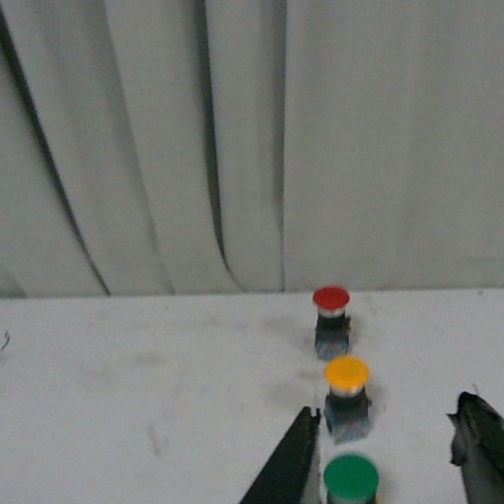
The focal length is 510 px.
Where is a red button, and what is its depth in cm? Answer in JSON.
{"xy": [331, 297], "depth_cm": 54.0}
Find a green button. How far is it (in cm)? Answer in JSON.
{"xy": [351, 475], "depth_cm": 36.8}
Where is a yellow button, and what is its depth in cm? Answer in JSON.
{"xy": [345, 373], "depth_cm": 44.3}
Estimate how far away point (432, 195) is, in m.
0.55
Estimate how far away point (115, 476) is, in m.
0.45
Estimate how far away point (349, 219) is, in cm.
55.7
